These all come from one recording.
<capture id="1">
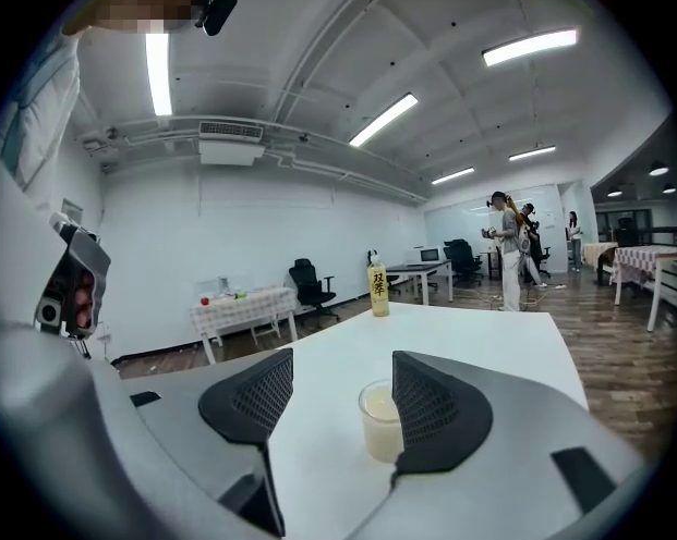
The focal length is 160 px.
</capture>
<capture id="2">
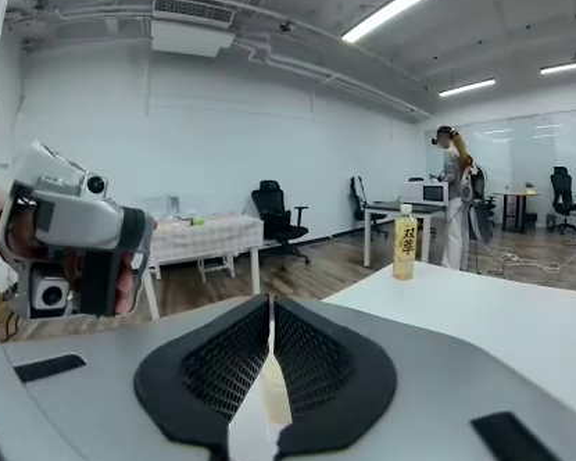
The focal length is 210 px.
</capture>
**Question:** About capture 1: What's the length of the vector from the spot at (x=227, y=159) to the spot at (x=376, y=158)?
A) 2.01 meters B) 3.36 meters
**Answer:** B)

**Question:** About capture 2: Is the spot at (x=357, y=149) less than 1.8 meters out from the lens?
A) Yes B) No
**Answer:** B)

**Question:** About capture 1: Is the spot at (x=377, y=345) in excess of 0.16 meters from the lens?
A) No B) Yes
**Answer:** B)

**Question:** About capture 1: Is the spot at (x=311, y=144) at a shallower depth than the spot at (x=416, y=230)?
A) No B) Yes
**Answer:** B)

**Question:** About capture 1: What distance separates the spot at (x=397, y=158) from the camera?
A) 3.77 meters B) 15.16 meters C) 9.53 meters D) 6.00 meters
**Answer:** A)

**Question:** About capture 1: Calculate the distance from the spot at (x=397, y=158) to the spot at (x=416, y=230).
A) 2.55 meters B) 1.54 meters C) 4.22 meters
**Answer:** A)

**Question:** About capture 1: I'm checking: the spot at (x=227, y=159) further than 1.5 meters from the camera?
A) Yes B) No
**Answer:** A)

